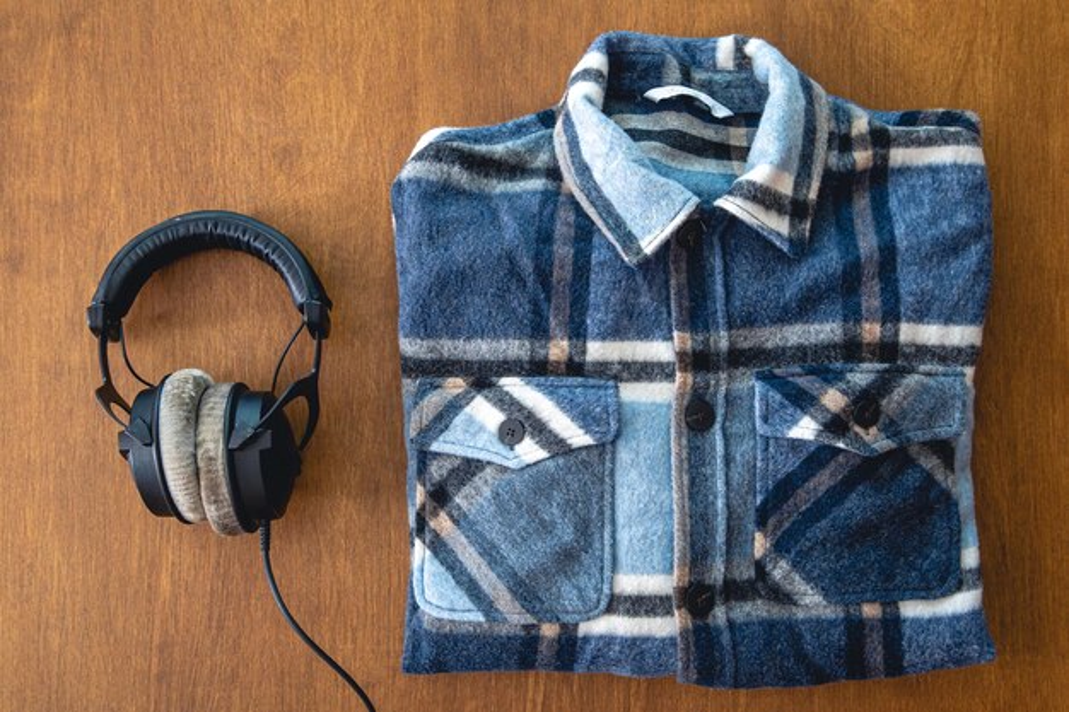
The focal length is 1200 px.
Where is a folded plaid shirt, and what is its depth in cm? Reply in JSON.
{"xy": [695, 376], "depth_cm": 75.4}
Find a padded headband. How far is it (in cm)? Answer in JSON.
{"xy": [198, 241], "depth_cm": 79.1}
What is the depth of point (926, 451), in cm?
76.7
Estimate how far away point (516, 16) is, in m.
0.85
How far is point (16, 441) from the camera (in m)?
0.83
